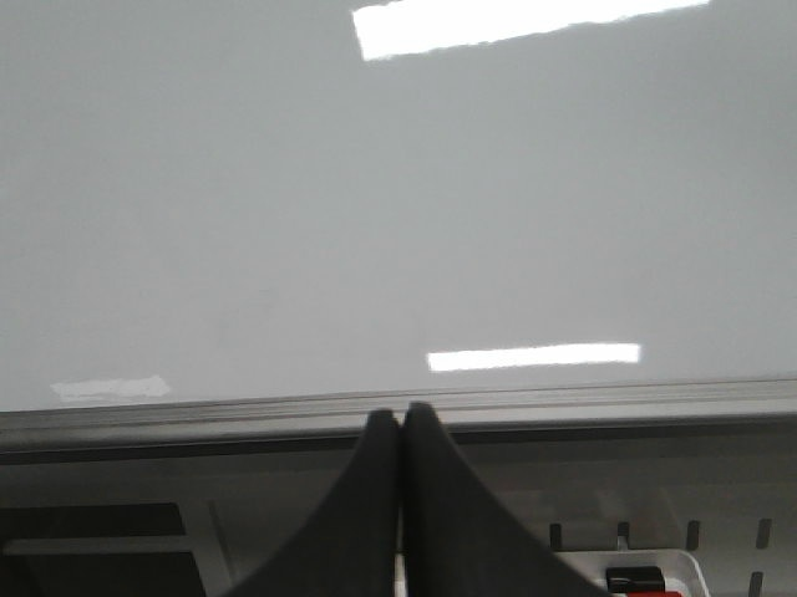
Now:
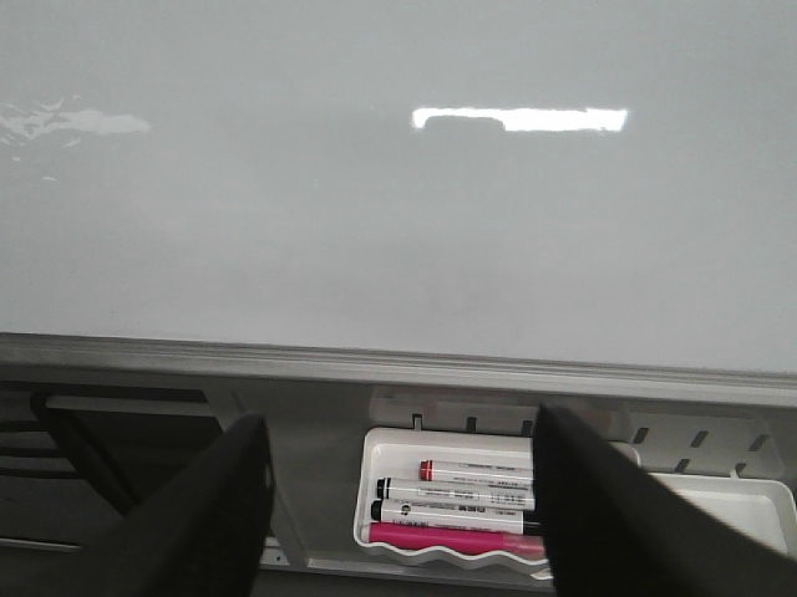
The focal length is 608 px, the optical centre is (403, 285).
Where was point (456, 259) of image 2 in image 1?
[440, 285]
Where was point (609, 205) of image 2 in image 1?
[585, 215]
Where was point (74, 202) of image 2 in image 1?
[67, 271]
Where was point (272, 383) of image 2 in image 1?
[249, 450]
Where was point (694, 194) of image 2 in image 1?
[665, 195]
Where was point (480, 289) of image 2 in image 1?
[468, 314]
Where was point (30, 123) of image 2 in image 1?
[39, 203]
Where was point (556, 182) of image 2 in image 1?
[528, 198]
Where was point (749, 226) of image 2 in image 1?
[729, 221]
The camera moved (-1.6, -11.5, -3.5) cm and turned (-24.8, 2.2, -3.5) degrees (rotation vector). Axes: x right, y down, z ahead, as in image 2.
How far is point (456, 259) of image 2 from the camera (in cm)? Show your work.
Same point in image 1: (440, 285)
Lens distortion: small
With the camera's turn undone = (440, 285) rotated by (24.8, -2.2, 3.5) degrees = (427, 6)
Disparity in y = 6 − 259 = -253 px
Pixels from centre = 6 − 285 = -279 px
Depth = (focal length × move down − pixels from centre × move ahead) ÷ disparity = (608 × (-11.5) − (-279) × (-3.5)) ÷ (-253) = (-6992 − 976.5) ÷ (-253) = -7968.5 ÷ (-253) = 31.5 cm
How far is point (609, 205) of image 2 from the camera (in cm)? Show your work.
Same point in image 1: (585, 215)
Lens distortion: small
With the camera's turn undone = (585, 215) rotated by (24.8, -2.2, 3.5) degrees = (599, -69)
Disparity in y = -69 − 205 = -274 px
Pixels from centre = -69 − 285 = -354 px
Depth = (focal length × move down − pixels from centre × move ahead) ÷ disparity = (608 × (-11.5) − (-354) × (-3.5)) ÷ (-274) = (-6992 − 1239) ÷ (-274) = -8231 ÷ (-274) = 30.0 cm
